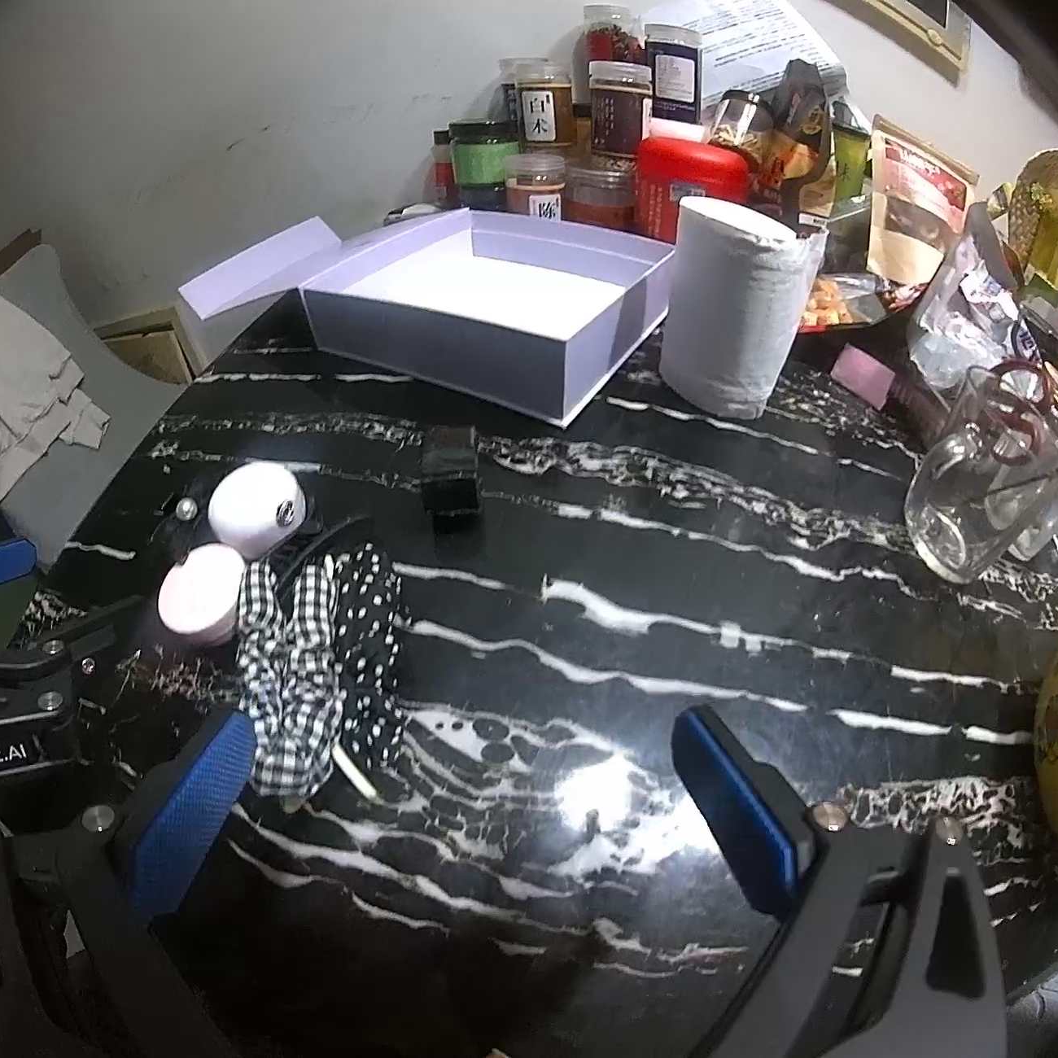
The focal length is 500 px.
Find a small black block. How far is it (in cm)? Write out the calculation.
Pixel: (448, 477)
Endpoints: (421, 473), (478, 471)
Apparent size = √((478 - 421)² + (473 - 471)²) = 57 px
Actual size ≈ 2.7 cm
Depth = focal length · actual size / apparent size = 500 · 2.7 / 57 = 23.7 cm
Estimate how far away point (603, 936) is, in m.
0.14
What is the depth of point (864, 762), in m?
0.16
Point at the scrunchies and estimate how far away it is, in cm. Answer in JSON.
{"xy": [325, 660], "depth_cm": 17.7}
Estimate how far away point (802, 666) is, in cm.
19.3
